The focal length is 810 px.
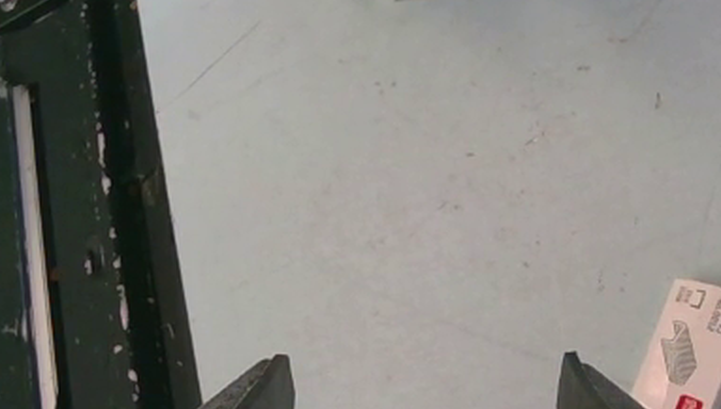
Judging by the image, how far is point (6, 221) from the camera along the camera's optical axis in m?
0.48

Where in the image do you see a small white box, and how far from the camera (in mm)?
(697, 355), 280 mm

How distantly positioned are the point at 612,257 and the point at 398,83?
138 millimetres

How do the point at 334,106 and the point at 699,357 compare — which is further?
the point at 334,106

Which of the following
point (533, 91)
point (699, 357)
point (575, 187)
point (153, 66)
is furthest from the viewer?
point (153, 66)

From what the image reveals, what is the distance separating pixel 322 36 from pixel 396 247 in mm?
127

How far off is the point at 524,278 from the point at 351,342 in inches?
3.29

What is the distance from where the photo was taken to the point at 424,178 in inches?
14.83

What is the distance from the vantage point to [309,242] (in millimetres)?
391

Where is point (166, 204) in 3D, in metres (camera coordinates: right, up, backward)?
(-0.102, -0.001, -0.443)

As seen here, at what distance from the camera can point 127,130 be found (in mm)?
476

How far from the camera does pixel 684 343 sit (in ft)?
0.93

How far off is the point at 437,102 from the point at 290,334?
12.8 centimetres

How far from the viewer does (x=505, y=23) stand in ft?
1.27

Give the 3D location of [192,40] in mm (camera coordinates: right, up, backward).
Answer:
(-91, 89, -471)

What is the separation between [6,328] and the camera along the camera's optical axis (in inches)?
17.64

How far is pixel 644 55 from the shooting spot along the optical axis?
35.1 cm

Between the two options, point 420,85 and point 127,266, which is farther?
point 127,266
